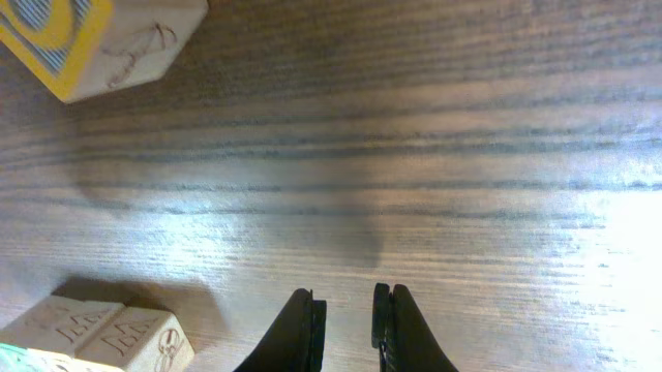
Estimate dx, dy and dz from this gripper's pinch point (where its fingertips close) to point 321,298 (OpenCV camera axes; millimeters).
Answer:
(-2, 7, 30)

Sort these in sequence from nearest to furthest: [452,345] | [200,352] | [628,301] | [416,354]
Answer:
1. [416,354]
2. [628,301]
3. [452,345]
4. [200,352]

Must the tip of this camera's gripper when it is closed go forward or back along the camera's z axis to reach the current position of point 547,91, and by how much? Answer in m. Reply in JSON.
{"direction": "back", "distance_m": 0.021}

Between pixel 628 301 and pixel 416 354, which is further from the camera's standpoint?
pixel 628 301

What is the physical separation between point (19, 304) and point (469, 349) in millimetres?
258

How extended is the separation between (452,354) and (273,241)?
0.245 feet

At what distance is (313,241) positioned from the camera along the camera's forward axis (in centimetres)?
11.3

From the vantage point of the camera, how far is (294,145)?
0.10 meters

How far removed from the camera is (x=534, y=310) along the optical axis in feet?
0.33

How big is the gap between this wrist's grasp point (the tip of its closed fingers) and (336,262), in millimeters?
22

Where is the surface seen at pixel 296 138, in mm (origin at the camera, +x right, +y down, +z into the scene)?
(-9, -13, 98)

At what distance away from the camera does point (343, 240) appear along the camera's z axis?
10.9 centimetres

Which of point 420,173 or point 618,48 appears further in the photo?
point 420,173

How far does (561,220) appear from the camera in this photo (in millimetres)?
86

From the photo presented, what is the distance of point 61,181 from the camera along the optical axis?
14.0 cm

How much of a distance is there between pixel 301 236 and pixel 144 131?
0.212 ft

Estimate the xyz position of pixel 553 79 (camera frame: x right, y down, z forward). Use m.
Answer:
(0.049, -0.023, 0.073)

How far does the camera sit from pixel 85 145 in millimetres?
126

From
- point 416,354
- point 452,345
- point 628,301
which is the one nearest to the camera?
point 416,354

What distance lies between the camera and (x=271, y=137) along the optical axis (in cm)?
10.1

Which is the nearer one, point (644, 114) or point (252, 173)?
point (644, 114)

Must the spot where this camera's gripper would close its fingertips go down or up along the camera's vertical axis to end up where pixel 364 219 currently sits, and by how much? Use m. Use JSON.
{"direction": "up", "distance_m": 0.024}

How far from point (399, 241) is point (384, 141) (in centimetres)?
3.3

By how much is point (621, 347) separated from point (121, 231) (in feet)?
0.60

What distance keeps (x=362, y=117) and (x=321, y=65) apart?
0.02 meters

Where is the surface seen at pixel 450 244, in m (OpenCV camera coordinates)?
(0.036, 0.018, 0.098)

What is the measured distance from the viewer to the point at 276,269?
4.90 inches
